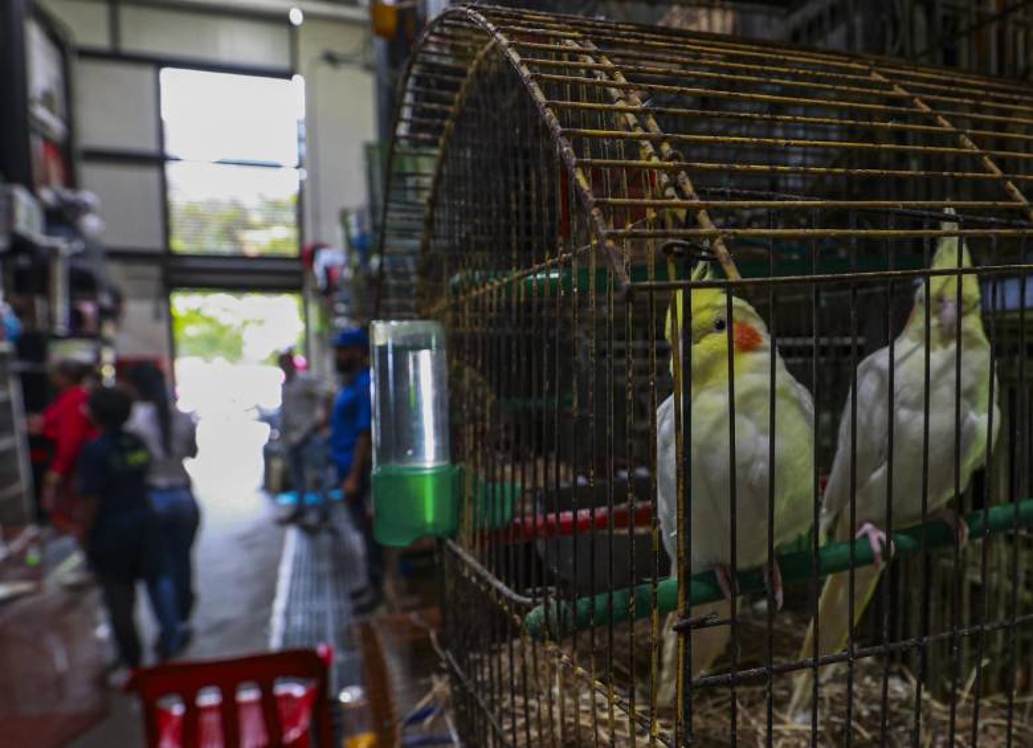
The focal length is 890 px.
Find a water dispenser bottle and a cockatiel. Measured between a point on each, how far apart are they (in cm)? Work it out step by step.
Water dispenser bottle: at (412, 434), depth ~ 54.8 cm
Cockatiel: at (906, 436), depth ~ 52.3 cm
Offset across the image ~ 29.4 cm
Depth offset = 54.8 - 52.3 = 2.5 cm
Straight-line distance = sqrt(offset across the image**2 + depth offset**2) = sqrt(29.4**2 + 2.5**2) = 29.5 cm
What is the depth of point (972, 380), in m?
0.526
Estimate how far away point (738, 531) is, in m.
0.468
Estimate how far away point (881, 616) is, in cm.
69.7
